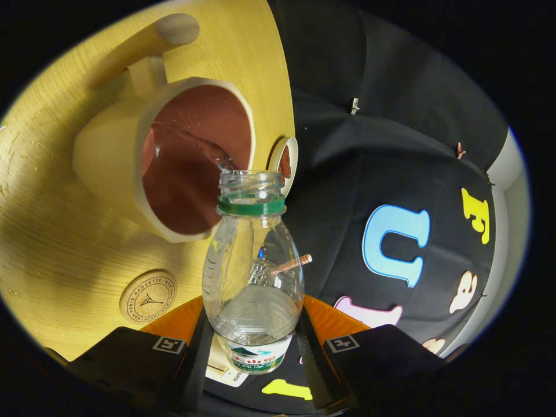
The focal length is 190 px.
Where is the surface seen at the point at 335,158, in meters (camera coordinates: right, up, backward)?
(0.245, 0.240, -0.747)

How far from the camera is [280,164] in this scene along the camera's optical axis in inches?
19.18

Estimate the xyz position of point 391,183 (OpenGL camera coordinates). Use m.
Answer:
(0.458, 0.118, -0.654)

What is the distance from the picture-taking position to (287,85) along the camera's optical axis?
1.506 ft

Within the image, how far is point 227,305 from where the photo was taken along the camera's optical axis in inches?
3.44

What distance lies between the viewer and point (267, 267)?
0.295 feet

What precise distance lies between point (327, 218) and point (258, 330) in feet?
1.872

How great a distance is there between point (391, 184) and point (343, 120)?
1.299 feet

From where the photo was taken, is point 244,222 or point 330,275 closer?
point 244,222

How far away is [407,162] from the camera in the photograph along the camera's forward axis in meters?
0.689

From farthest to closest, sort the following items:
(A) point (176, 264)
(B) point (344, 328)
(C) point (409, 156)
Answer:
(C) point (409, 156), (A) point (176, 264), (B) point (344, 328)

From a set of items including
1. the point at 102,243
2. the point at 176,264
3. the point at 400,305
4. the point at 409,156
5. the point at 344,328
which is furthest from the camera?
the point at 409,156

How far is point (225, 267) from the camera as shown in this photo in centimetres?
8.8

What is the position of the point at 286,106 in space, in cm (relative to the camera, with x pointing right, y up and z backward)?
(3.5, 35.6, -50.2)

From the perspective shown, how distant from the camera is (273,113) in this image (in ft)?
1.382

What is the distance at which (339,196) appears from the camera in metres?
0.662

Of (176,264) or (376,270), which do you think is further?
(376,270)

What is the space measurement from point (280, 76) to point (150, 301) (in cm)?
60.8

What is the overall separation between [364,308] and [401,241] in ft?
0.933

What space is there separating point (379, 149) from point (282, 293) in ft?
2.878

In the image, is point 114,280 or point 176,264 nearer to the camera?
point 114,280

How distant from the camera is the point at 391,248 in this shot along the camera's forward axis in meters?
0.548

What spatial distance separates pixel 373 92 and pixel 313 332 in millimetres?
954
